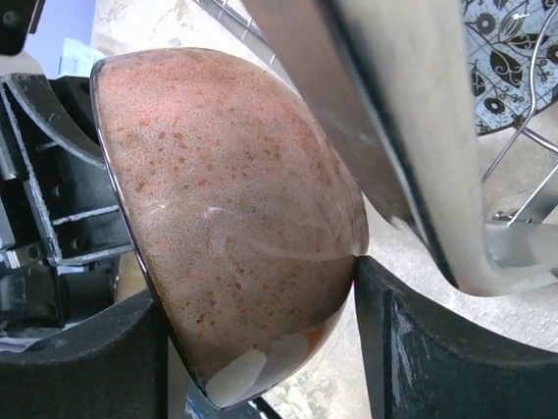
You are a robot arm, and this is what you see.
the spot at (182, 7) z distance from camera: 17.6 in.
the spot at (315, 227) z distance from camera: 4.3 in.
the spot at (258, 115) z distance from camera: 4.3 in.
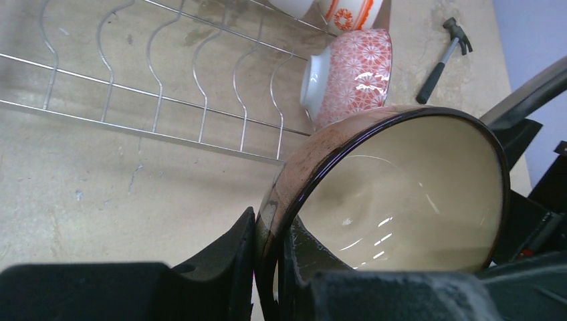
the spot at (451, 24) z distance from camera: 18.3 in.
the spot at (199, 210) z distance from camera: 11.6 in.
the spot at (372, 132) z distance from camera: 3.9 in.
